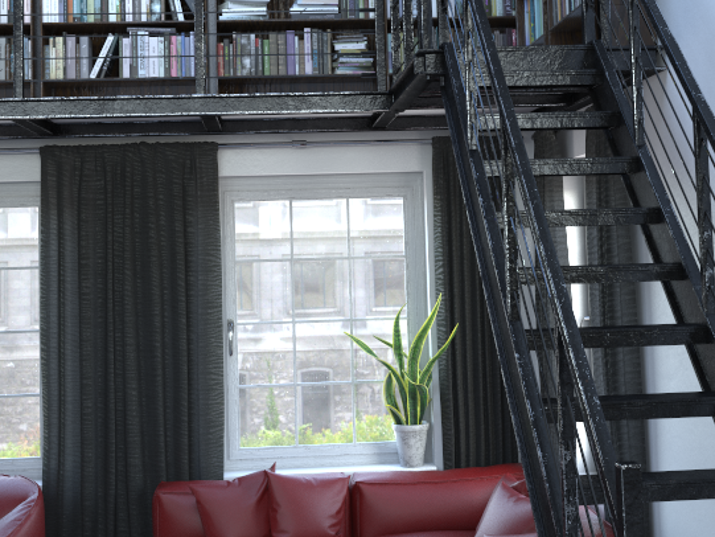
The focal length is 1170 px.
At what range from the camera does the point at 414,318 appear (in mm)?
6561

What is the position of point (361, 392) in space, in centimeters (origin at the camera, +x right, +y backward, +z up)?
(2, -657, -68)

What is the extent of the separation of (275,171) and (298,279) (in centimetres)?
62

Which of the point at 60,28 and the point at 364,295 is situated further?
the point at 364,295

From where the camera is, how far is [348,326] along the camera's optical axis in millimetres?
6562

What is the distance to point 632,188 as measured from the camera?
3972mm

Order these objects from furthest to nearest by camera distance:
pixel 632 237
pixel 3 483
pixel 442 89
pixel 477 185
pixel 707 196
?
pixel 3 483 → pixel 632 237 → pixel 442 89 → pixel 477 185 → pixel 707 196

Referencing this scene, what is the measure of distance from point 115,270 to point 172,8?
55.7 inches

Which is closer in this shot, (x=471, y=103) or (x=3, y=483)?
(x=471, y=103)

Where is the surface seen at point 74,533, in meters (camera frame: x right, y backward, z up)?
(-1.46, -6.23, -1.36)

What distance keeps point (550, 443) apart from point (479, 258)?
3.05 feet

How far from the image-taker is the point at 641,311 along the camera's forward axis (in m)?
4.86

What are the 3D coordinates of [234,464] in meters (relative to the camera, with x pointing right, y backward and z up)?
(-0.67, -6.51, -1.06)

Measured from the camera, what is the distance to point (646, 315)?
480cm

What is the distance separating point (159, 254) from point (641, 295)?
8.60ft

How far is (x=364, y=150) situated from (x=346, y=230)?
0.47 meters

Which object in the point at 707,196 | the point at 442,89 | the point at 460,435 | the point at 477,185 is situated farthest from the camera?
the point at 460,435

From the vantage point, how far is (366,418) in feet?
21.6

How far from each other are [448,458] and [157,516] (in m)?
1.55

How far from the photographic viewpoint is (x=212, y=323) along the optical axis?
626cm

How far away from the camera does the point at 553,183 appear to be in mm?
5886

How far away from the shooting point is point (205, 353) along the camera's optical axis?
6.24 m

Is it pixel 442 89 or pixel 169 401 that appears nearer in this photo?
pixel 442 89
